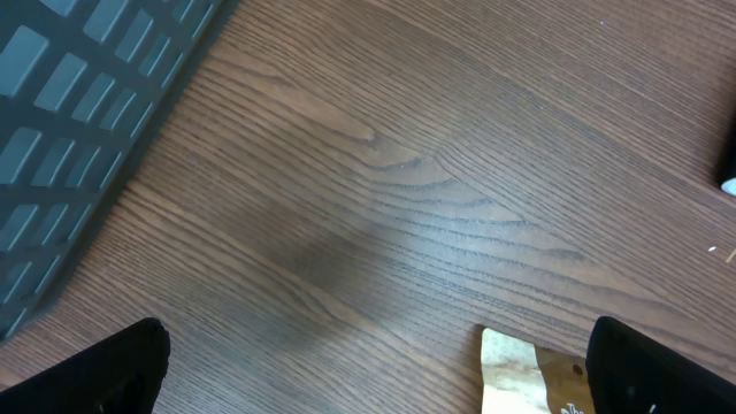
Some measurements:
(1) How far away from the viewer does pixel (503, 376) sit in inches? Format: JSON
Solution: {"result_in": 10.0}
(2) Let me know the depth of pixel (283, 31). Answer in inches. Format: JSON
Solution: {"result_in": 11.3}
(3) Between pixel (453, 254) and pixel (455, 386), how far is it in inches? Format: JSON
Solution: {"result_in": 3.9}
